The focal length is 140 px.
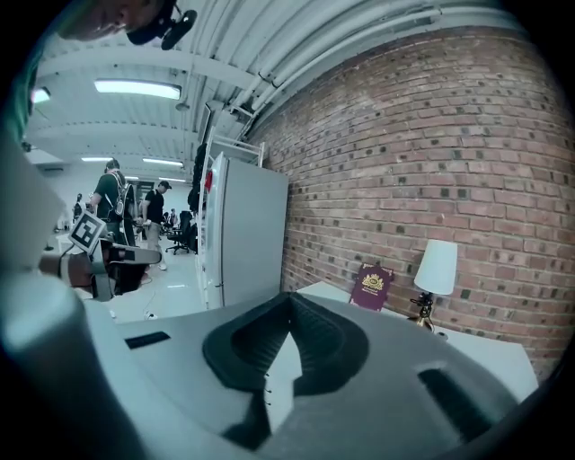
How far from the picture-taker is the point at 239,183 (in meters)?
0.821

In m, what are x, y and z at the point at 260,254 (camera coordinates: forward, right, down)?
(0.979, -0.211, 0.207)

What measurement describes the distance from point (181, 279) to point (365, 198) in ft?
9.400

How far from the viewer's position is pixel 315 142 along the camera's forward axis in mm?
932

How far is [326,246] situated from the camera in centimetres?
86.4

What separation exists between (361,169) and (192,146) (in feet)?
12.624

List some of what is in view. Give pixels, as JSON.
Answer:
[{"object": "table", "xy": [490, 353]}]

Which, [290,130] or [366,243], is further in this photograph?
[290,130]

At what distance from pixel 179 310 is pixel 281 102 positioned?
112.02 inches

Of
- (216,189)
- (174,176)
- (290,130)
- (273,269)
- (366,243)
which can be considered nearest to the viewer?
(366,243)

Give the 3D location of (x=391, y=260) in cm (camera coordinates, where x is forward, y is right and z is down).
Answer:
(56.0, 49.2, 16.7)

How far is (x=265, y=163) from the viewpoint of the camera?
4.996 ft

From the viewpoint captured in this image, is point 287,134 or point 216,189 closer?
point 216,189

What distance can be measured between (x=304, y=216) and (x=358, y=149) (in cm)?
58.0

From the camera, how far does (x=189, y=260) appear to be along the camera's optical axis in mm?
2830

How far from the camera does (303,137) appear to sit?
3.398ft

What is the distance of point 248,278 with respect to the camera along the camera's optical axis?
3.045 ft

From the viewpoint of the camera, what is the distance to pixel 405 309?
0.475 meters
